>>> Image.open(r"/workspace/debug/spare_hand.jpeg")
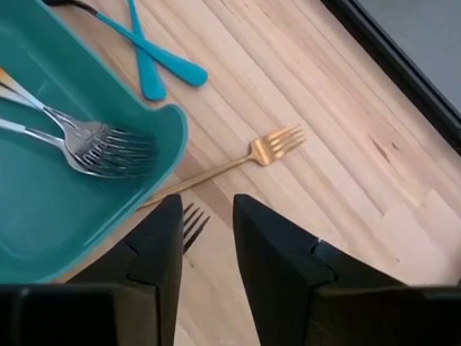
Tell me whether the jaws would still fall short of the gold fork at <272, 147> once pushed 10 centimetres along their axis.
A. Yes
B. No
A
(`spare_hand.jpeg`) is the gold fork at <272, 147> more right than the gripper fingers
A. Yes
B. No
A
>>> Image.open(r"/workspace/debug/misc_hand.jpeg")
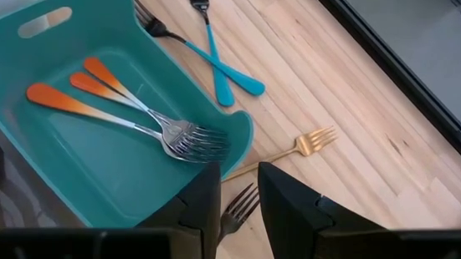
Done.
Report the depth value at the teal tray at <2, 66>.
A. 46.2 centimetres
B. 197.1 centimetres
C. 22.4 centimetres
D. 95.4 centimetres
C
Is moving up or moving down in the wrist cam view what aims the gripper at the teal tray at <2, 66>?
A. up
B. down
A
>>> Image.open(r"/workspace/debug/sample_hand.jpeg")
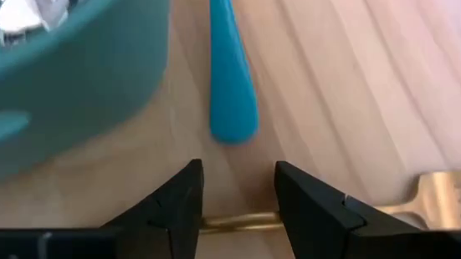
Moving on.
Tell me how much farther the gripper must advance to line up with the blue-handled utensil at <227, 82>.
1.2 centimetres
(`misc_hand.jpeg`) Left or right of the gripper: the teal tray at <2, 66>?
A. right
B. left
B
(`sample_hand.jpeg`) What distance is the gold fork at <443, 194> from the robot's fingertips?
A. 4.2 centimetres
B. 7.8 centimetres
B
